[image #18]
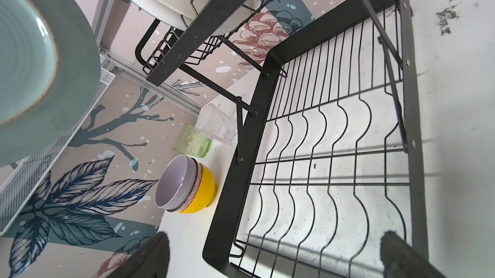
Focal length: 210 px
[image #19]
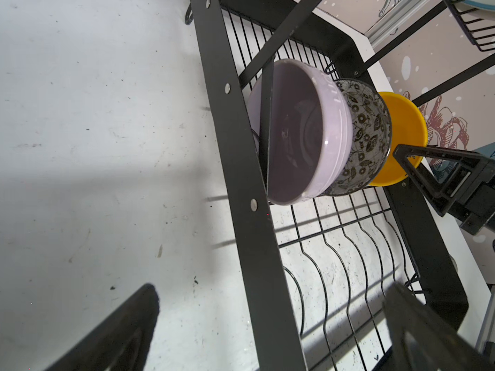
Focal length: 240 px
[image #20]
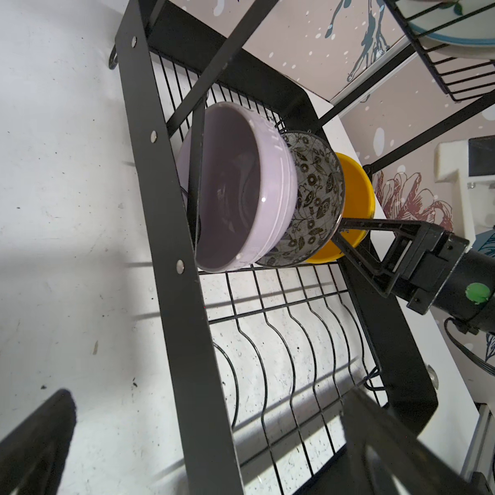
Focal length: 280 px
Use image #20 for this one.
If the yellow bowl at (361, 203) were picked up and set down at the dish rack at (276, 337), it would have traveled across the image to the left.
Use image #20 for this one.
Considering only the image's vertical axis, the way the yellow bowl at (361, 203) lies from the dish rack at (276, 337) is up.
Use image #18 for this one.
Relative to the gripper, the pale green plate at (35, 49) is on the left.
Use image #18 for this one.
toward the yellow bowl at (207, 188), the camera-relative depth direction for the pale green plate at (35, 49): farther
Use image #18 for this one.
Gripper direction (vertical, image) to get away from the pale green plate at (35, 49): down.
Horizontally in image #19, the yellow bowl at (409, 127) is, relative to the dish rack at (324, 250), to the right.
